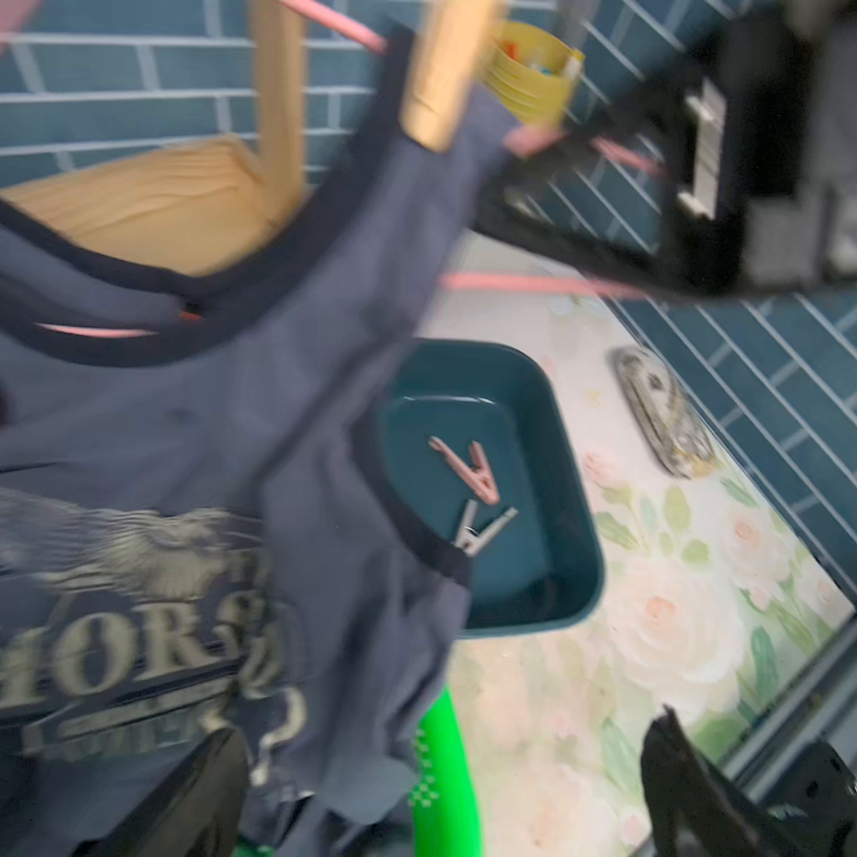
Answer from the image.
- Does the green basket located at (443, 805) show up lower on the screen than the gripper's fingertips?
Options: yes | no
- yes
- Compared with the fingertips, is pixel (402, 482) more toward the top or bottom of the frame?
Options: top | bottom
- top
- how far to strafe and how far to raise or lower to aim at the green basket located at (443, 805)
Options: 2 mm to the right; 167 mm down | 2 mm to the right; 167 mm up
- 2 mm to the right; 167 mm down
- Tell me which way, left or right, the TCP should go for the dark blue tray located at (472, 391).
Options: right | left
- right
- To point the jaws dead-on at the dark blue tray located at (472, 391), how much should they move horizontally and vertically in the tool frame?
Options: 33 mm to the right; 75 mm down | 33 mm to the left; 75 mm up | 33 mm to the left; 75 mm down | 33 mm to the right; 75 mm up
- 33 mm to the right; 75 mm down
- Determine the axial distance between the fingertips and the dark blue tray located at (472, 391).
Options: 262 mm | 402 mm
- 402 mm
